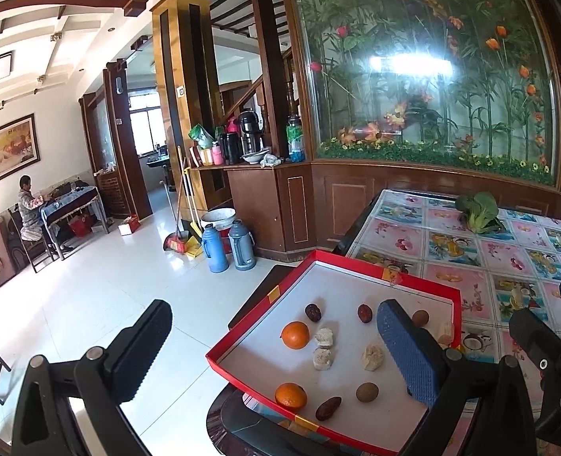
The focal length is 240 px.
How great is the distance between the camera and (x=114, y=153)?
9.383 feet

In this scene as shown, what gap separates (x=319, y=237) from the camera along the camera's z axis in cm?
178.4

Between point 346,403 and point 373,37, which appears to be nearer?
point 346,403

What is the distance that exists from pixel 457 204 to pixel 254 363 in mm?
594

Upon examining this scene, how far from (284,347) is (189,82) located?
6.998 ft

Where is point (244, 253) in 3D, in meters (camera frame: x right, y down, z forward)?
(-0.263, 0.182, 1.753)

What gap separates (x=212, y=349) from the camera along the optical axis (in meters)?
0.244

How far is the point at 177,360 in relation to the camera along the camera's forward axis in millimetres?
1068

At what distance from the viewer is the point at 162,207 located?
3576 millimetres

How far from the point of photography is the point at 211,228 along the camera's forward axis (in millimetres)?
1704

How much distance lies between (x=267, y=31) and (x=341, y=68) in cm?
59.6

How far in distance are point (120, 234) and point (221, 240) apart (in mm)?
1942

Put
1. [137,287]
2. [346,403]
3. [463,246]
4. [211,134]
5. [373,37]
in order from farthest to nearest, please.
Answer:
1. [211,134]
2. [137,287]
3. [373,37]
4. [463,246]
5. [346,403]

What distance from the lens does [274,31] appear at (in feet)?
4.374

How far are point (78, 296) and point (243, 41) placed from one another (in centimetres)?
471.9

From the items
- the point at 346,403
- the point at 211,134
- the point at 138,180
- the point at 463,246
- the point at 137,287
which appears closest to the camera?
the point at 346,403

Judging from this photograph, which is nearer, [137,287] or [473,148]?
[473,148]

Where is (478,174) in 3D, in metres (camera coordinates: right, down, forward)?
(1.139, -0.312, 1.025)

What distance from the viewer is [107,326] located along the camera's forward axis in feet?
4.138

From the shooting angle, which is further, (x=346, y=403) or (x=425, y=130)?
(x=425, y=130)

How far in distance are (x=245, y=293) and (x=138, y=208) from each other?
2.550 m

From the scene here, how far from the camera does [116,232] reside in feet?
9.231

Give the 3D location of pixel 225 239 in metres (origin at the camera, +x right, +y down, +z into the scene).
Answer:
(-0.421, 0.086, 1.838)
